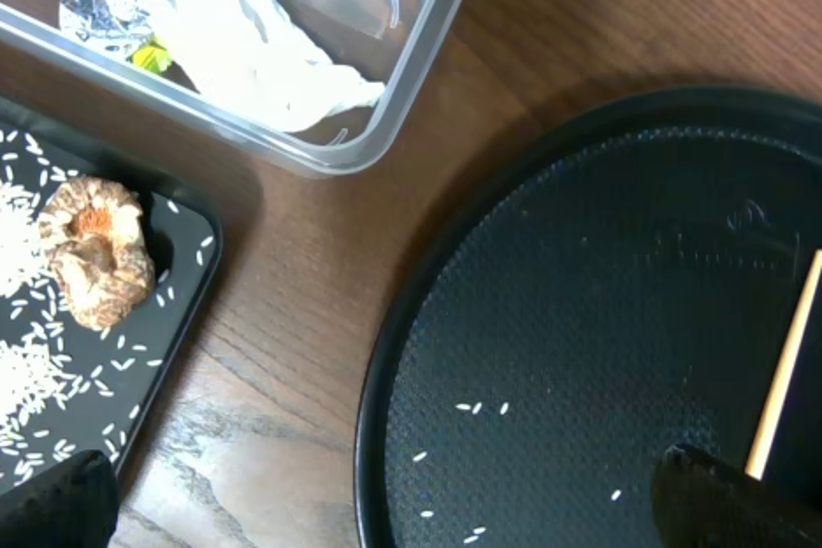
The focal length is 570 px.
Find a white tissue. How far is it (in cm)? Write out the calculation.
Location: (264, 74)
Edge pixels: (214, 103), (287, 13)
Apparent size = sqrt((287 - 214)**2 + (103 - 13)**2) = 116 px
Actual size ~ 5.2 cm
Depth = focal length * actual size / apparent size = 570 * 5.2 / 116 = 25.6 cm
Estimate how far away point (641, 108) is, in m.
0.287
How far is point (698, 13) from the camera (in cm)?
29.8
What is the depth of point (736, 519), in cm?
7.4
